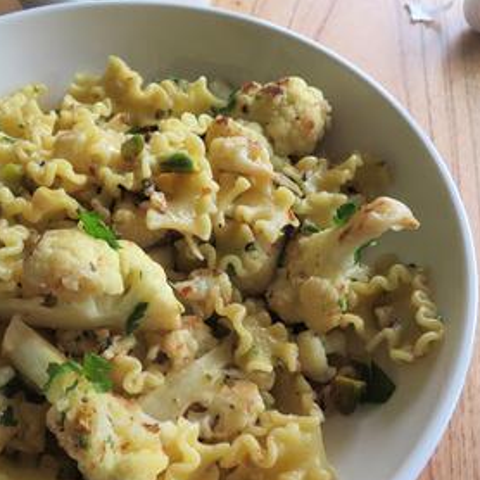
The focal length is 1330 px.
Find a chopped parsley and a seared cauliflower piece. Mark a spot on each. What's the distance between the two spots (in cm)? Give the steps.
Chopped parsley: at (83, 370), depth ≈ 39.6 cm
Seared cauliflower piece: at (88, 287), depth ≈ 39.5 cm
Gap across the image ≈ 2.5 cm
Depth gap = 39.6 − 39.5 = 0.1 cm
Straight-line distance = √(gap across the image² + depth gap²) = √(2.5² + 0.1²) = 2.5 cm
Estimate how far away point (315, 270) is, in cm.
42.8
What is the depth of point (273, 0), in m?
0.611
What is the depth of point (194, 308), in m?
0.427
